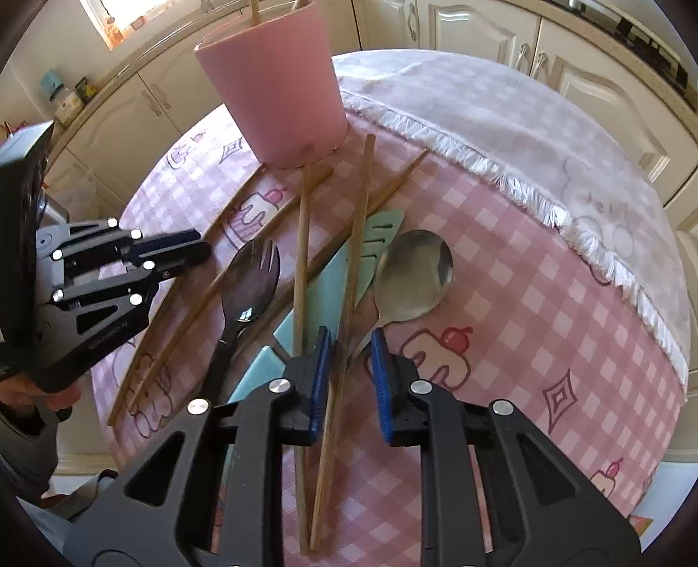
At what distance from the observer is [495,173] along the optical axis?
15.1cm

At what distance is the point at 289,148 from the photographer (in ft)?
0.552

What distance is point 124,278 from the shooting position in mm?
107

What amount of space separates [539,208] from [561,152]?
7.4 centimetres

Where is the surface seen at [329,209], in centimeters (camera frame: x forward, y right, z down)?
(16.4, -1.4, -3.7)

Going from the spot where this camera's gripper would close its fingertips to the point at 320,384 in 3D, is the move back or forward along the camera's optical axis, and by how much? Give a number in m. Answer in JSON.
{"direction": "back", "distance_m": 0.046}

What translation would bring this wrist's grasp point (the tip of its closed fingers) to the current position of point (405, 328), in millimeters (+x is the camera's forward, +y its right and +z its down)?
(0, 25, -7)

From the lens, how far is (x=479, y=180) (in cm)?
15.4

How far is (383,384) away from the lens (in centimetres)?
8.2

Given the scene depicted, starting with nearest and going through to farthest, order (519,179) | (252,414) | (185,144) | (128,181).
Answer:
(252,414) < (519,179) < (185,144) < (128,181)

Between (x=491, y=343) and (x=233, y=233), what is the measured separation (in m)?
0.171

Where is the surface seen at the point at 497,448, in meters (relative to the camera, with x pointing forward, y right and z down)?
(0.052, 0.039, 0.048)

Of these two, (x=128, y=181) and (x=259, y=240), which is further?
(x=128, y=181)

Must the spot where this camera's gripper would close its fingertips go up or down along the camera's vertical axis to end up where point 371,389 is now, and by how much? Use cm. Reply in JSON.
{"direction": "down", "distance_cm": 2.1}

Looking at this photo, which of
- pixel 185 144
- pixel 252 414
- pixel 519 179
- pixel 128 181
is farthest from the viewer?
pixel 128 181

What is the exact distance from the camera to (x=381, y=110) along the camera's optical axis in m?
0.191

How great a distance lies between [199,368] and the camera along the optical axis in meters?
0.137

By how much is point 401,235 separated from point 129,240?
17.1 centimetres

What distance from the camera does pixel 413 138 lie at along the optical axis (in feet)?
0.569

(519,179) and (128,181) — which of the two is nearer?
(519,179)

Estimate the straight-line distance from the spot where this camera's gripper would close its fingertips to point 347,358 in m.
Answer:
0.008

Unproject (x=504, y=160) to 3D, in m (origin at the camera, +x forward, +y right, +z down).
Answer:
(0.154, 0.106, -0.075)

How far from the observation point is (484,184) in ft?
0.501

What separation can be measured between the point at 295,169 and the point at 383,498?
0.695 ft

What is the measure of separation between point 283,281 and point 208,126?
0.226m

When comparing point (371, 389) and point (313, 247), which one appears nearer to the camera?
point (371, 389)
